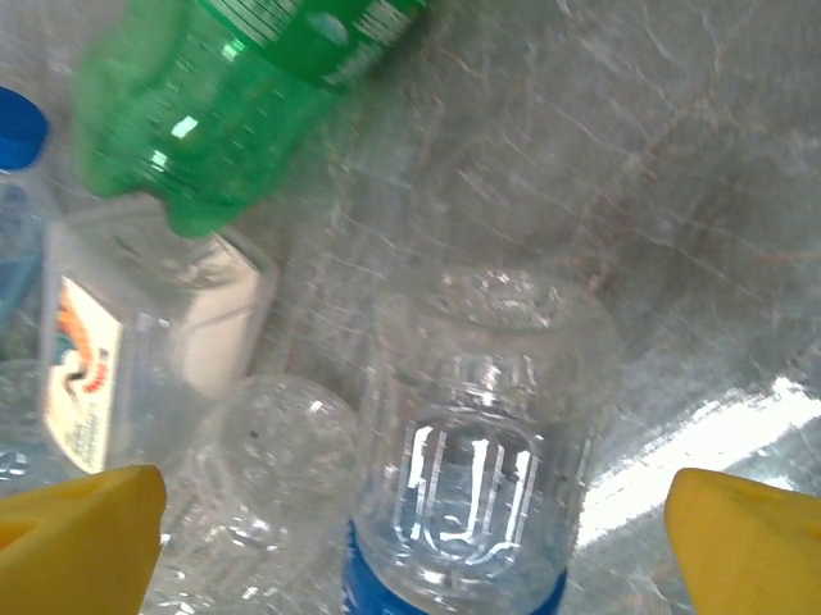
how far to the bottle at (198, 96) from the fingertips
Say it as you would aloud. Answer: ten centimetres
